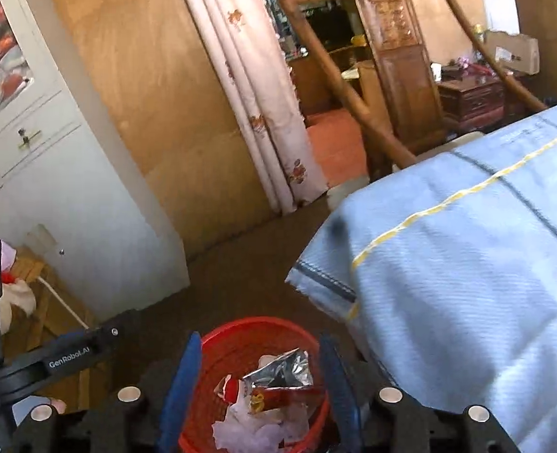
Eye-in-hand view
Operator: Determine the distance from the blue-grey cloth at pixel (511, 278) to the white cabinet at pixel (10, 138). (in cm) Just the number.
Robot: 123.4
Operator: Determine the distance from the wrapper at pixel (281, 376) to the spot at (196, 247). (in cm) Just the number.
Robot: 144.4
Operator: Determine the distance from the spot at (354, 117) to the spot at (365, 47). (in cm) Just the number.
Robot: 302.4
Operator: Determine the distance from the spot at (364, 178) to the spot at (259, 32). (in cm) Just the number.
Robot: 103.9
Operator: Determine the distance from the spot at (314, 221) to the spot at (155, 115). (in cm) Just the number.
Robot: 91.3
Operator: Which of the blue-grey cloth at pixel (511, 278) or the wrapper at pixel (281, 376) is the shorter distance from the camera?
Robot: blue-grey cloth
